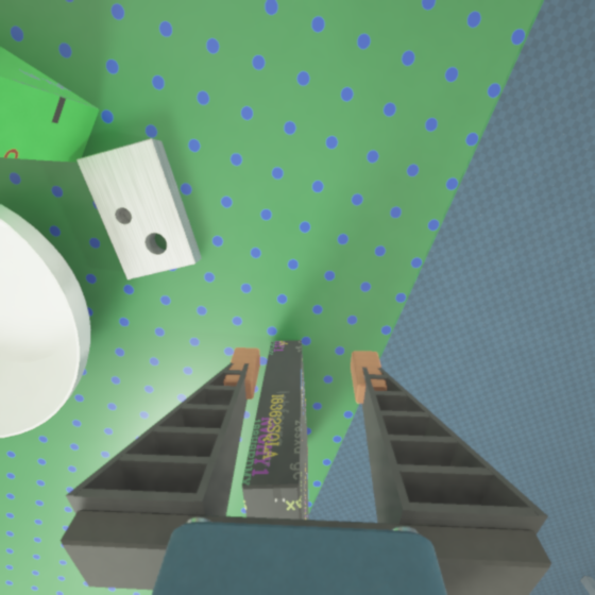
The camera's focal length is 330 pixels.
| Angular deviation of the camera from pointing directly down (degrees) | 20 |
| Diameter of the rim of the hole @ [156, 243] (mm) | 12 |
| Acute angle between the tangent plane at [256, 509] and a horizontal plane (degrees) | 0 |
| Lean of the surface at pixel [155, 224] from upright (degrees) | 90 |
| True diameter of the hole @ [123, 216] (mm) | 9 |
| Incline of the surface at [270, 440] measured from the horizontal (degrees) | 90 |
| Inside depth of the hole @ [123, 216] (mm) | 11 |
